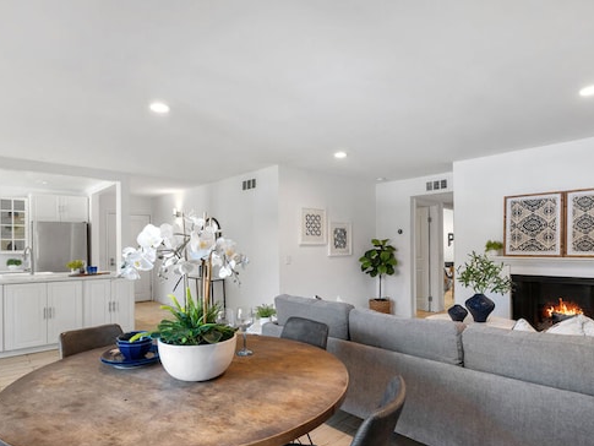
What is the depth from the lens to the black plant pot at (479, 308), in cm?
361.7
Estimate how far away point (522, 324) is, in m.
2.29
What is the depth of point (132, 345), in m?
1.62
